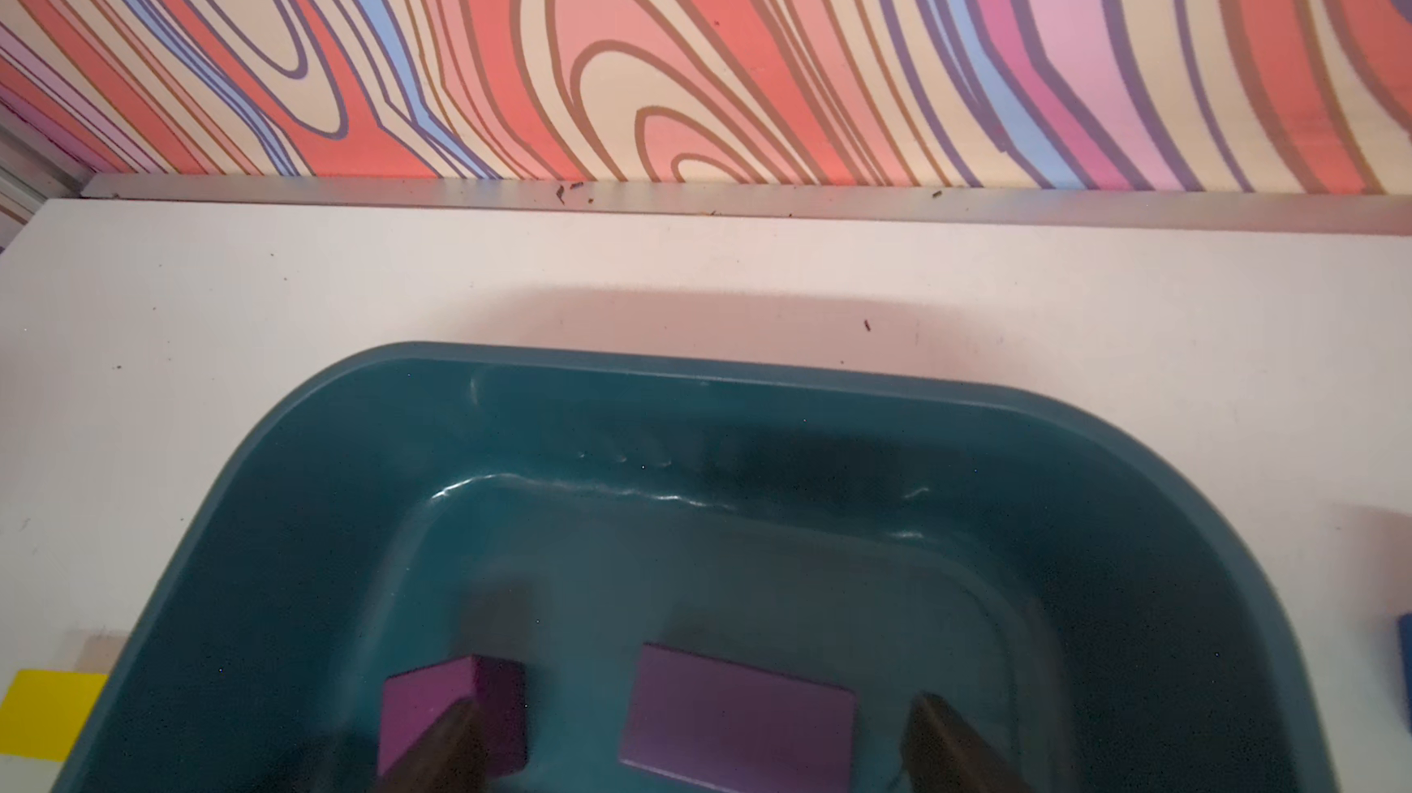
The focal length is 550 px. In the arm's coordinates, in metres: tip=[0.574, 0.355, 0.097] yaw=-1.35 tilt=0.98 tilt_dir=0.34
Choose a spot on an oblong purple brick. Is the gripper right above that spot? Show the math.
Oblong purple brick: at (737, 732)
Spot straight below the gripper: (733, 735)
Error right in the image ≈ 0.001 m
Error up in the image ≈ 0.001 m
Image right, in the arm's axes = (cos(yaw), sin(yaw)) = (cos(-1.35), sin(-1.35)) = (0.219, -0.976)
Image up, in the arm's axes = (-sin(yaw), cos(yaw)) = (0.976, 0.219)
Move = error right × image right + error up × image up = 0.001 × (0.219, -0.976) + 0.001 × (0.976, 0.219) = (0.001, -0.001) m
Target = tip + move = (0.574, 0.355) + (0.001, -0.001) = (0.575, 0.354) m
Distance to move = √(0.001² + (-0.001)²) = 0.001 m
Lined up (within 0.02 m)? 0.001 < 0.02, so yes
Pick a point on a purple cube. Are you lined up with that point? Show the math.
Purple cube: at (419, 706)
Spot straight below the gripper: (733, 735)
Error right in the image ≈ -0.087 m
Error up in the image ≈ 0.006 m
Image right, in the arm's axes = (cos(yaw), sin(yaw)) = (cos(-1.35), sin(-1.35)) = (0.219, -0.976)
Image up, in the arm's axes = (-sin(yaw), cos(yaw)) = (0.976, 0.219)
Move = error right × image right + error up × image up = -0.087 × (0.219, -0.976) + 0.006 × (0.976, 0.219) = (-0.013, 0.086) m
Target = tip + move = (0.574, 0.355) + (-0.013, 0.086) = (0.561, 0.441) m
Distance to move = √((-0.013)² + 0.086²) = 0.087 m
Lined up (within 0.02 m)? 0.087 ≥ 0.02, so no
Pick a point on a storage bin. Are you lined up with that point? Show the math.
Storage bin: at (781, 404)
Spot straight below the gripper: (733, 735)
Error right in the image ≈ 0.018 m
Error up in the image ≈ 0.069 m
Image right, in the arm's axes = (cos(yaw), sin(yaw)) = (cos(-1.35), sin(-1.35)) = (0.219, -0.976)
Image up, in the arm's axes = (-sin(yaw), cos(yaw)) = (0.976, 0.219)
Move = error right × image right + error up × image up = 0.018 × (0.219, -0.976) + 0.069 × (0.976, 0.219) = (0.071, -0.002) m
Target = tip + move = (0.574, 0.355) + (0.071, -0.002) = (0.645, 0.353) m
Distance to move = √(0.071² + (-0.002)²) = 0.071 m
Lined up (within 0.02 m)? 0.071 ≥ 0.02, so no
